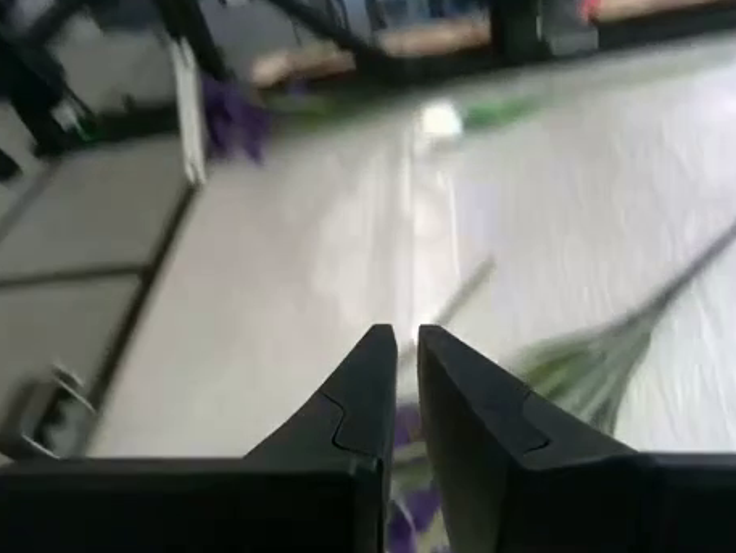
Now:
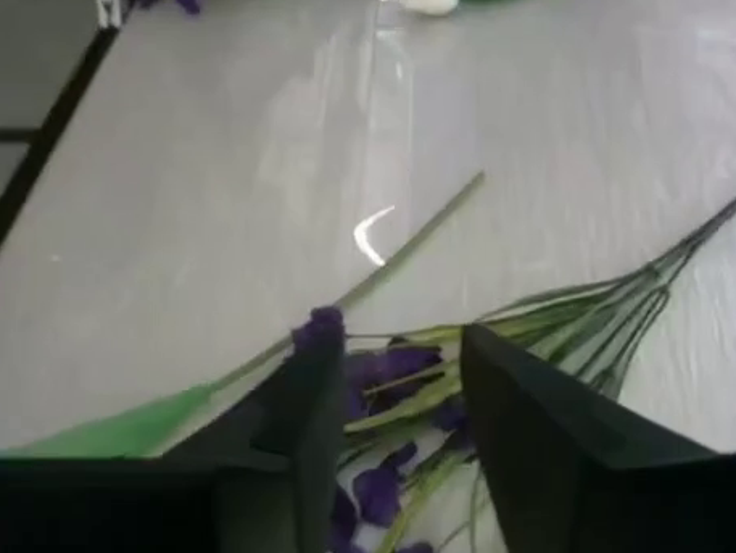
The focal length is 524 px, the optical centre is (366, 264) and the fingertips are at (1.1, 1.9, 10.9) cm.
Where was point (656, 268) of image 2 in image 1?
[639, 319]
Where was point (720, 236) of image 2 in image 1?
[692, 288]
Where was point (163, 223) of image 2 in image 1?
[248, 324]
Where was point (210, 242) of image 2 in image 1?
[286, 334]
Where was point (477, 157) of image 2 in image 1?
[488, 246]
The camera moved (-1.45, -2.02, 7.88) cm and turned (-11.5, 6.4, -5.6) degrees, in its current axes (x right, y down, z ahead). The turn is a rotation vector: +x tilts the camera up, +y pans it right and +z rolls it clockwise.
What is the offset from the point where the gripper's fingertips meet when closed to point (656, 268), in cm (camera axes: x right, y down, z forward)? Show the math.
Same point in image 1: (639, 319)
Lens distortion: small
Corrected for the turn = (639, 319) rotated by (11.5, -6.4, 5.6) degrees = (566, 236)
Parallax in x = 566 − 656 = -90 px
Pixels from centre = 566 − 366 = 200 px
Depth = (focal length × move right − pixels from centre × move ahead) ÷ parallax = (524 × (-1.45) − 200 × 7.88) ÷ (-90) = (-759.8 − 1576) ÷ (-90) = -2335.8 ÷ (-90) = 26.0 cm
Right of the camera = (x − centre x) × depth ÷ focal length = (656 − 366) × 26.0 ÷ 524 = 14.4 cm
Down from the camera = (y − centre y) × depth ÷ focal length = (268 − 264) × 26.0 ÷ 524 = 0.2 cm
Offset = (right, down, depth) − fingertips = (14.4, 0.2, 26.0) − (1.1, 1.9, 10.9) = (13.3, -1.7, 15.1) cm
Would closing now pinch that exact spot? no
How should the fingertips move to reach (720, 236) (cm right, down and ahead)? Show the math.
Same point in image 1: (692, 288)
Lens distortion: small
Corrected for the turn = (692, 288) rotated by (11.5, -6.4, 5.6) degrees = (619, 211)
Parallax in x = 619 − 720 = -101 px
Pixels from centre = 619 − 366 = 253 px
Depth = (focal length × move right − pixels from centre × move ahead) ÷ parallax = (524 × (-1.45) − 253 × 7.88) ÷ (-101) = (-759.8 − 1993.64) ÷ (-101) = -2753.44 ÷ (-101) = 27.3 cm
Right of the camera ≈ 18.7 cm
Down from the camera ≈ -1.5 cm
Offset = (right, down, depth) − fingertips = (18.7, -1.5, 27.3) − (1.1, 1.9, 10.9) = (17.6, -3.4, 16.4) cm
Would closing now pinch that exact spot? no
